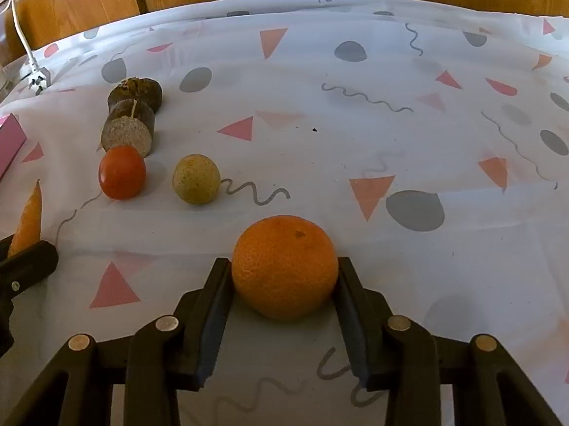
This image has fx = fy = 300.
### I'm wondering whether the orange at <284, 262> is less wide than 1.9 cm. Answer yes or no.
No.

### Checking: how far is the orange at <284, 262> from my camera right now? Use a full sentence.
Along the camera's viewing axis, the orange at <284, 262> is 9.6 cm out.

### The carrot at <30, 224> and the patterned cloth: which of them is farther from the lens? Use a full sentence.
Comparing how far the carrot at <30, 224> and the patterned cloth are from the camera, the farther is the patterned cloth.

